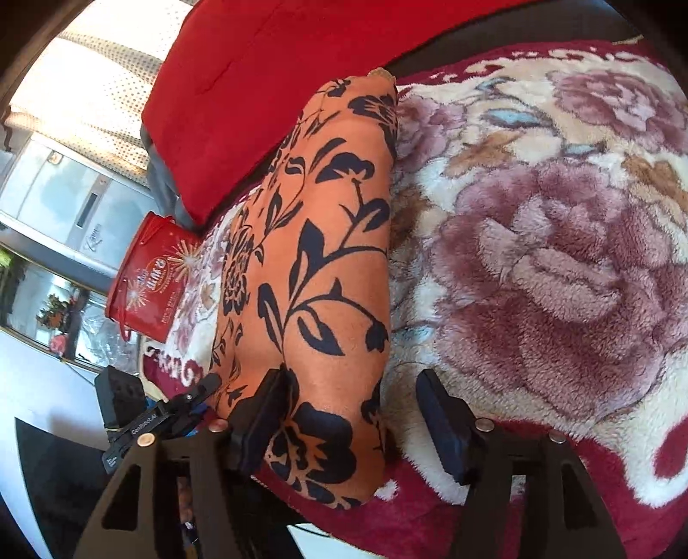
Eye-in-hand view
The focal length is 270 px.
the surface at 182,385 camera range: 37.1 cm.
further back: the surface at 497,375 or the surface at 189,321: The surface at 189,321.
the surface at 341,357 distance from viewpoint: 10.2 cm.
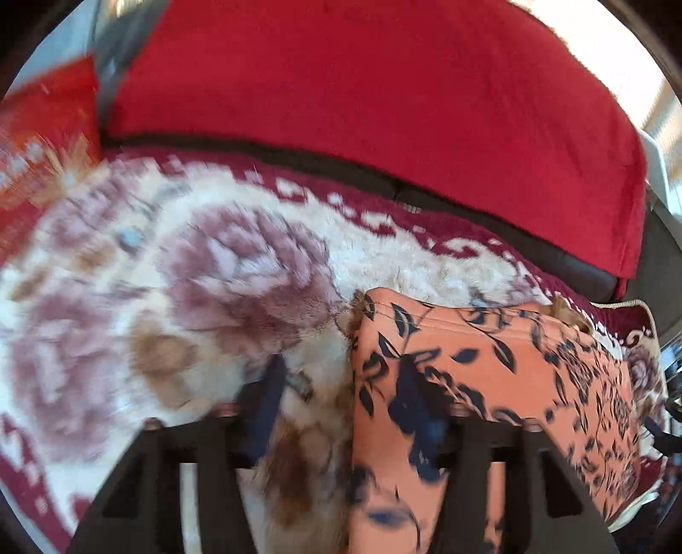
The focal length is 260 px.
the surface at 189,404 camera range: 11.7 cm.
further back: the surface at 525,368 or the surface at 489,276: The surface at 489,276.
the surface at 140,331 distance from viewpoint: 12.4 cm.
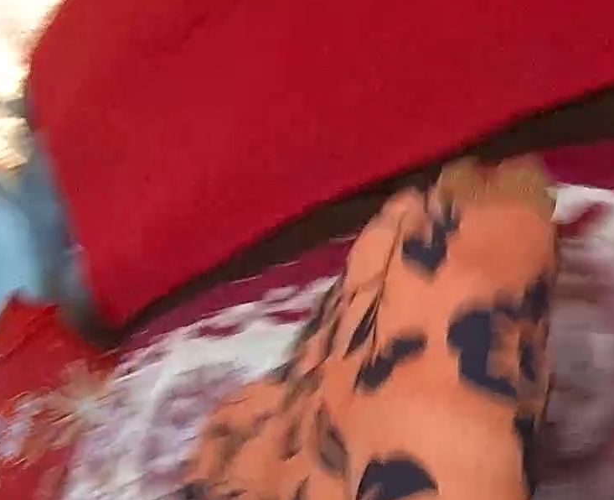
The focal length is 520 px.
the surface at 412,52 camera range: 43.5 cm.
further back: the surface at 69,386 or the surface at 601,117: The surface at 69,386.
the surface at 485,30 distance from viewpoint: 39.3 cm.
